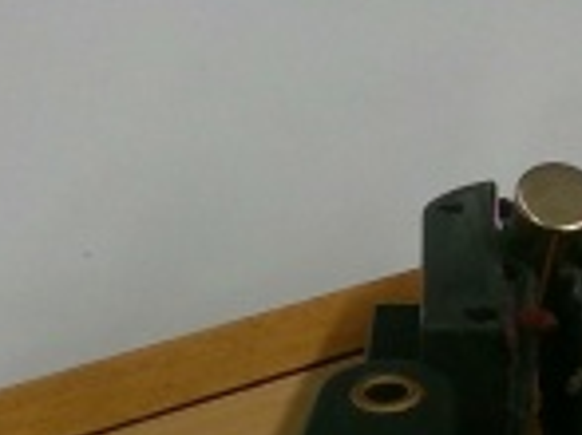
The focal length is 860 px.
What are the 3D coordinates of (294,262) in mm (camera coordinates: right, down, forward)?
(1, 9, 162)

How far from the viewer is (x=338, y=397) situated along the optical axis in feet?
0.22

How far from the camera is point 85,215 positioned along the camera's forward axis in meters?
0.17

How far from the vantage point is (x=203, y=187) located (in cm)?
17.4

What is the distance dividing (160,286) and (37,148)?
0.141 ft

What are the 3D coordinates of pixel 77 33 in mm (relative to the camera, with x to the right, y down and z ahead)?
(-46, -41, 203)

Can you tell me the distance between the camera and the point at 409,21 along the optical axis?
0.20 m

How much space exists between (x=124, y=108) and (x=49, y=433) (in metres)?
0.10

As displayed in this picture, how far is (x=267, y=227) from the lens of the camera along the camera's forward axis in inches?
6.58

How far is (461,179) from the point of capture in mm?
173

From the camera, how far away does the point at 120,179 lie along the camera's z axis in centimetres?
17.6

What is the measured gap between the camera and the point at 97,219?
17.0cm

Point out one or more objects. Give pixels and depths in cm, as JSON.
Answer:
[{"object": "small metal knob", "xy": [560, 195], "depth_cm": 8.0}]
